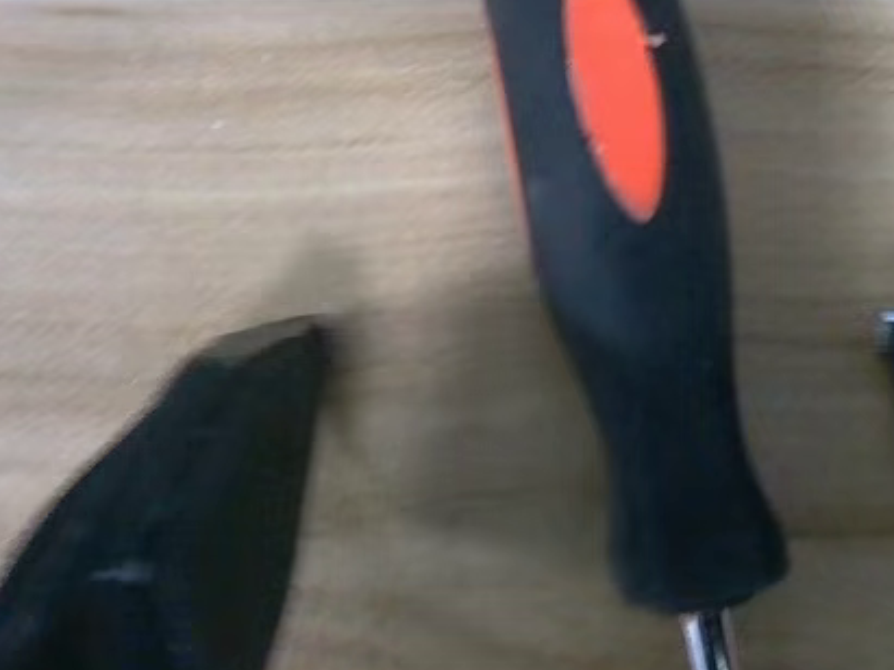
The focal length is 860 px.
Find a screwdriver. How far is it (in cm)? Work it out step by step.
Pixel: (614, 157)
Edge pixels: (559, 335), (730, 300)
Apparent span = √((730 − 559)² + (335 − 300)²) = 175 px
True span ≈ 2.0 cm
Depth = focal length × true span ÷ apparent span = 860 × 2.0 ÷ 175 = 9.8 cm
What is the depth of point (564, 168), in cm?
9.7
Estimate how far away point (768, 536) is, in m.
0.092
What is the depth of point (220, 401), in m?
0.075
